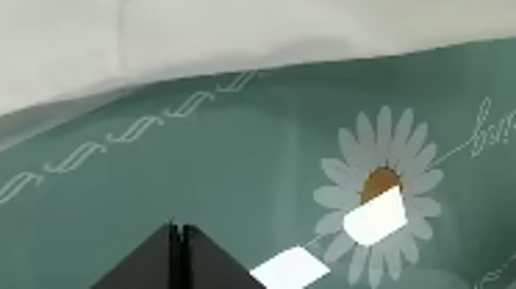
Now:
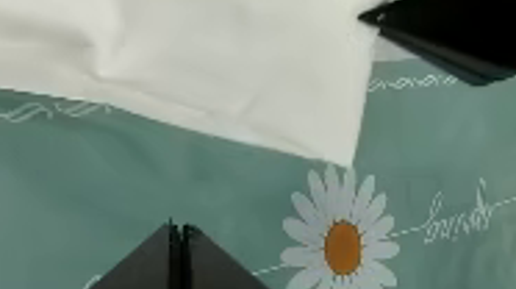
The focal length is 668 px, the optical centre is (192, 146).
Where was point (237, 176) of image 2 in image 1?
[258, 166]
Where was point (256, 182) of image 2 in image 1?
[280, 164]
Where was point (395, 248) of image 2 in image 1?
[439, 175]
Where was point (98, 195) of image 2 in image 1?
[111, 242]
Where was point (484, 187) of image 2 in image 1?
out of view
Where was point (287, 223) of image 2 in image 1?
[318, 194]
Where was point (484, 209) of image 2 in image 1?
out of view
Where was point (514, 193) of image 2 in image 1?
out of view
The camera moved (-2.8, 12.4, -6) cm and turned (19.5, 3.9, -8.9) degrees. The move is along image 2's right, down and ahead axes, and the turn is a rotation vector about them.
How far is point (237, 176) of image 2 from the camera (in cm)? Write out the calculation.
Same point in image 1: (258, 166)
Lens distortion: small
With the camera's turn undone = (258, 166) rotated by (-19.5, -3.9, 8.9) degrees = (192, 411)
Disparity in y = 411 - 176 = 235 px
Pixels from centre = 411 - 146 = 265 px
Depth = (focal length × move down - pixels from centre × move ahead) / disparity = (668 × 12.4 - 265 × (-6)) / 235 = (8283.2 - (-1590)) / 235 = 9873.2 / 235 = 42.0 cm
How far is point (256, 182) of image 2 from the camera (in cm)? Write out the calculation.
Same point in image 1: (280, 164)
Lens distortion: small
With the camera's turn undone = (280, 164) rotated by (-19.5, -3.9, 8.9) degrees = (216, 412)
Disparity in y = 412 - 182 = 230 px
Pixels from centre = 412 - 146 = 266 px
Depth = (focal length × move down - pixels from centre × move ahead) / disparity = (668 × 12.4 - 266 × (-6)) / 230 = (8283.2 - (-1596)) / 230 = 9879.2 / 230 = 43.0 cm
